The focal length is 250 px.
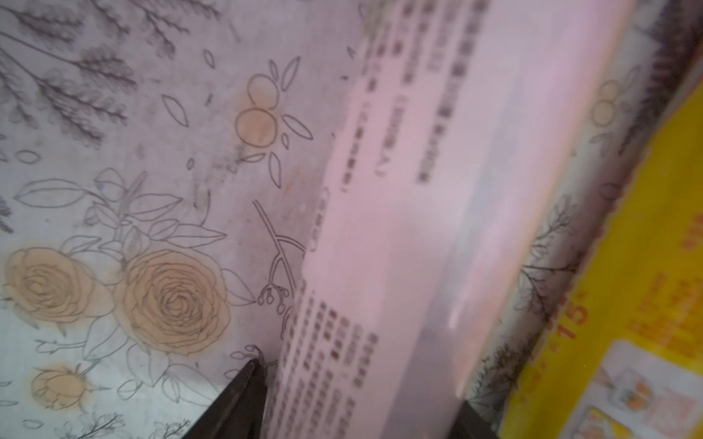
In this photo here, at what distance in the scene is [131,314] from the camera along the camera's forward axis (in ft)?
0.275

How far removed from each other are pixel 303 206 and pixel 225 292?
0.041m

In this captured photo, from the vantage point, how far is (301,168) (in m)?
0.081

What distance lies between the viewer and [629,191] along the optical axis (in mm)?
82

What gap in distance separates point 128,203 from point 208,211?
0.025 meters

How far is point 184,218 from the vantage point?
80mm

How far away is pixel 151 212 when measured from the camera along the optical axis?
3.09 inches

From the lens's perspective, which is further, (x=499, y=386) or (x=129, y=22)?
(x=499, y=386)

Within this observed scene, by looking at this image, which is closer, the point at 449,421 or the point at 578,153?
the point at 449,421

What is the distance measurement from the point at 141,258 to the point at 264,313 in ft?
0.147

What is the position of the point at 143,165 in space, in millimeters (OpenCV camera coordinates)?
(-65, -16, 76)

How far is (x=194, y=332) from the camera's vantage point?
3.45 inches

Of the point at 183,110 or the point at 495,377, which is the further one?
the point at 495,377

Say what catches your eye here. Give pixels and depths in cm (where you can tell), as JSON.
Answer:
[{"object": "white roll", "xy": [418, 228]}, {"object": "yellow roll", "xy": [627, 266], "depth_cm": 7.4}]

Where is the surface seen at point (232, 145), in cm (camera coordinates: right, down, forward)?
(-3.8, -2.2, 7.7)

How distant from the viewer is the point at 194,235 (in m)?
0.081

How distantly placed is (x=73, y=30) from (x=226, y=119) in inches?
1.75

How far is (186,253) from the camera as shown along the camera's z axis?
3.23 inches
